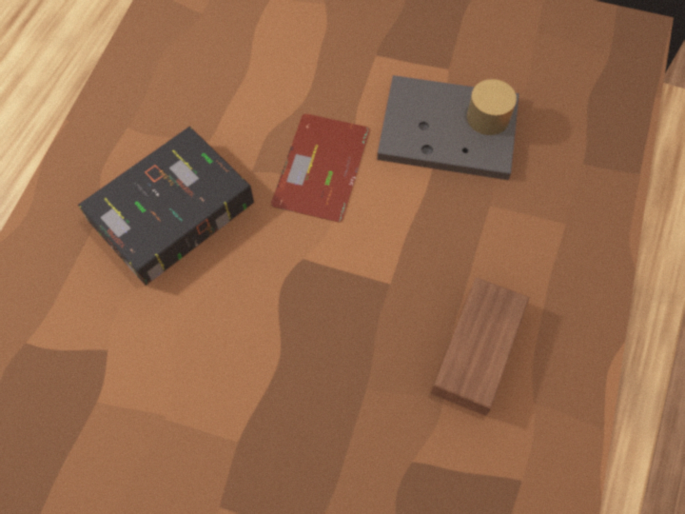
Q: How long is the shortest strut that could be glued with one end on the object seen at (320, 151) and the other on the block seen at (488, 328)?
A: Approximately 10.4 cm.
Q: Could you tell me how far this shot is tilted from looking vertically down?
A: Approximately 26 degrees.
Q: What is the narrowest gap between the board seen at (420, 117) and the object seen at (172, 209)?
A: Approximately 9.7 cm.
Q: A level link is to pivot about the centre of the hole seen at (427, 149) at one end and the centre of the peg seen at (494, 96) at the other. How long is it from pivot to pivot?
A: Approximately 5.6 cm.
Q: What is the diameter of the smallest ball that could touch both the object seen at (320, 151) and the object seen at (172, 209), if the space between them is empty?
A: Approximately 1.2 cm.
